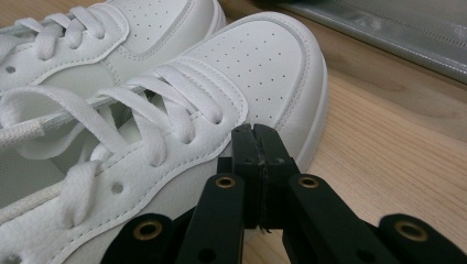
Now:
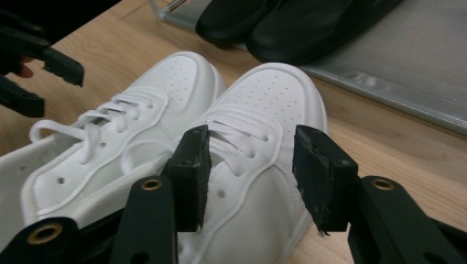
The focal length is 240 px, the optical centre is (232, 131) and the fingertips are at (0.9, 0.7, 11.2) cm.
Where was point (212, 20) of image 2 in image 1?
out of view
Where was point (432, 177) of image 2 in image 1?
[437, 138]
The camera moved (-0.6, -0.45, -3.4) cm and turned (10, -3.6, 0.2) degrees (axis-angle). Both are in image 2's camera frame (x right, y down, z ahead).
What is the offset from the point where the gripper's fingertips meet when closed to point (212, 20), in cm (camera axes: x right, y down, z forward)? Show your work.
Match in image 1: out of view, so can't triangulate
Depth by eye ≈ 29.8 cm
Right of the camera ≈ -2.6 cm
Down from the camera ≈ -13.9 cm
From the fingertips = (right, down, depth) - fingertips = (-2.6, -13.9, 29.8) - (0.9, 0.7, 11.2) = (-3.5, -14.6, 18.6) cm
Between the fingers? no
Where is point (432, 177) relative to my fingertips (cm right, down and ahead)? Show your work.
Match in image 1: (437, 138)
Lens distortion: small
With the camera's turn undone = (437, 138) rotated by (-10, 3.6, -0.2) degrees = (470, 181)
Parallax in x = 470 - 432 = 38 px
Pixels from centre = 470 - 232 = 238 px
Depth = (focal length × move right - pixels from centre × move ahead) / parallax = (240 × (-0.6) - 238 × (-3.4)) / 38 = (-144 - (-809.2)) / 38 = 665.2 / 38 = 17.5 cm
Right of the camera = (x - centre x) × depth / focal length = (432 - 232) × 17.5 / 240 = 14.6 cm
Down from the camera = (y - centre y) × depth / focal length = (177 - 131) × 17.5 / 240 = 3.4 cm
From the fingertips = (right, down, depth) - fingertips = (14.6, 3.4, 17.5) - (0.9, 0.7, 11.2) = (13.7, 2.7, 6.3) cm
Between the fingers? no
